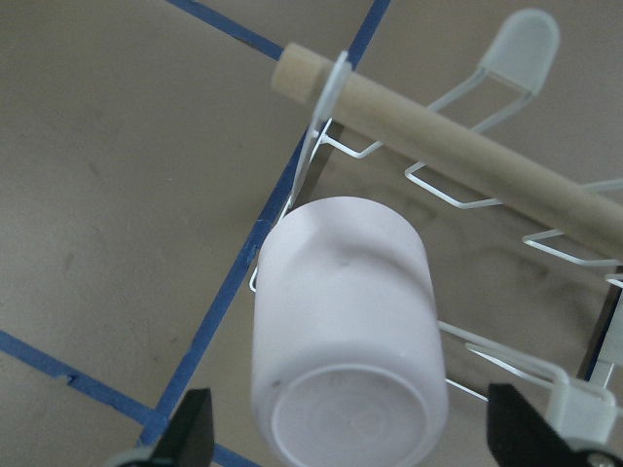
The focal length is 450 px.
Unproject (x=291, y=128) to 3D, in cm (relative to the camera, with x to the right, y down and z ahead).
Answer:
(-1.4, -6.7, 29.1)

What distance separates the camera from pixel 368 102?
0.116 m

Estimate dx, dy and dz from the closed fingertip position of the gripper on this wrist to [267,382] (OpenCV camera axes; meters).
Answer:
(-0.025, -0.016, -0.035)

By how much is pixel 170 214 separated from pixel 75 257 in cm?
6.2

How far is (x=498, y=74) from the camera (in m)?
0.141

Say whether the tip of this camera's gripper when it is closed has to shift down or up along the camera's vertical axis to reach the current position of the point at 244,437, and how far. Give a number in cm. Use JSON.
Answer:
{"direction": "down", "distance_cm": 6.5}

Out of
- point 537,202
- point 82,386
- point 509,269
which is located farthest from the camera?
point 509,269

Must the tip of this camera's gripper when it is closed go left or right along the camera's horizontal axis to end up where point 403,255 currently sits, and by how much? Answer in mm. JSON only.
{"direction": "right", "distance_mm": 20}

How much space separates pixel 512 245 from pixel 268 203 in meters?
0.160

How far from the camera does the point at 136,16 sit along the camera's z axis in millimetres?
290

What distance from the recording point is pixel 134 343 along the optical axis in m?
0.271

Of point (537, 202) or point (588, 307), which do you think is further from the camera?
point (588, 307)

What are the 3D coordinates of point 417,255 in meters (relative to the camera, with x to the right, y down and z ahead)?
(0.039, 0.008, 0.172)

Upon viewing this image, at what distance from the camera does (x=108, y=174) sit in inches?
11.01

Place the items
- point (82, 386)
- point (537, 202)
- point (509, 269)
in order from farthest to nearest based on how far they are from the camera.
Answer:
point (509, 269)
point (82, 386)
point (537, 202)

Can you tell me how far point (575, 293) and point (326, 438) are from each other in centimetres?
23.5

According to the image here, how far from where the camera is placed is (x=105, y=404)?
10.51 inches

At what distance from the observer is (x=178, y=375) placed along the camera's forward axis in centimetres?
27.2

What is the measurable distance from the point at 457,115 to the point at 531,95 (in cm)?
16.3

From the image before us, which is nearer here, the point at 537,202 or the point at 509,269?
the point at 537,202

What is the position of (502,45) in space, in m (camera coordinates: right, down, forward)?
(0.059, -0.058, 0.140)

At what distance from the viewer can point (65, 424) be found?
0.867 feet

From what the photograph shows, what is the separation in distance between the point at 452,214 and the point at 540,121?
0.090 meters

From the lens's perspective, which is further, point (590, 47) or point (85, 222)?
point (590, 47)

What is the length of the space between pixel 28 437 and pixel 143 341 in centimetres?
8.5

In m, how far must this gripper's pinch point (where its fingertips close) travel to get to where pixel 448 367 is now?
0.145

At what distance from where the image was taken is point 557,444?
0.110 metres
